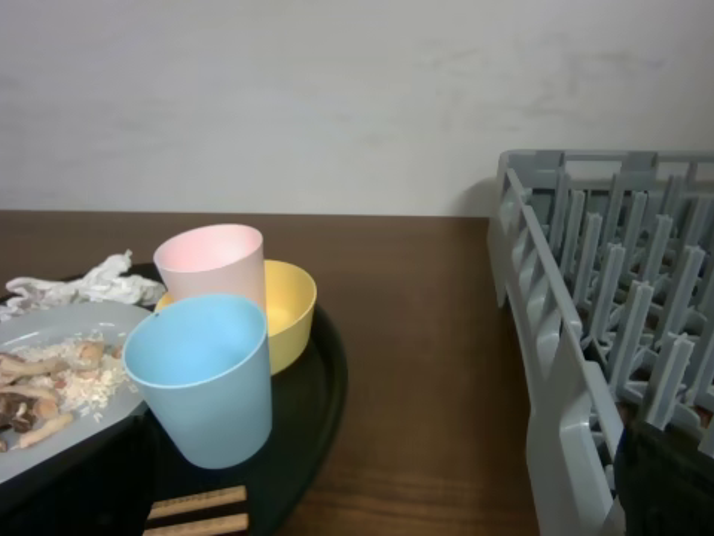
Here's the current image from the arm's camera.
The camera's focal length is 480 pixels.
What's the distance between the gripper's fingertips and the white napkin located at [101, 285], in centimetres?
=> About 42.4 centimetres from the white napkin located at [101, 285].
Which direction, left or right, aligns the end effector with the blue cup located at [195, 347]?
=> Left, I think.
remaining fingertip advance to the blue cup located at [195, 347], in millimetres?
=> Roughly 181 millimetres.
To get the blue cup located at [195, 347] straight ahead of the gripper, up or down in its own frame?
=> For pointing at the blue cup located at [195, 347], the required vertical shift in the gripper's own frame is down.
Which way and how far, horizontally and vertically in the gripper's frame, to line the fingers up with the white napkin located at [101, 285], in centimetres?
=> The in-plane displacement from the gripper axis to the white napkin located at [101, 285] amounts to 25.7 centimetres to the left and 12.4 centimetres down.
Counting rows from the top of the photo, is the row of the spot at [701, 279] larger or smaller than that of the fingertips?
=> The row number is smaller for the spot at [701, 279].
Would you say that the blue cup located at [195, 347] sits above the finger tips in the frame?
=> Yes.
